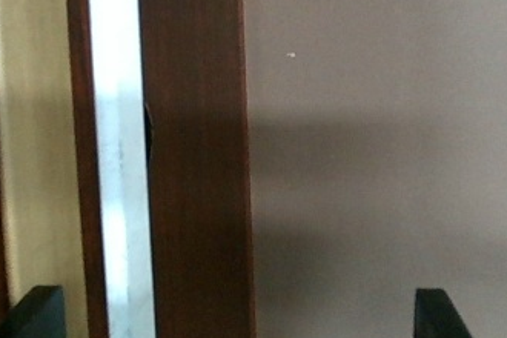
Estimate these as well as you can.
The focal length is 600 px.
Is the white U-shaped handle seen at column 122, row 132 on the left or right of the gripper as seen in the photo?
Left

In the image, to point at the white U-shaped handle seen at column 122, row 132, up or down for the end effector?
Up

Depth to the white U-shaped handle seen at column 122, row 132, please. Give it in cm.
16.0 centimeters

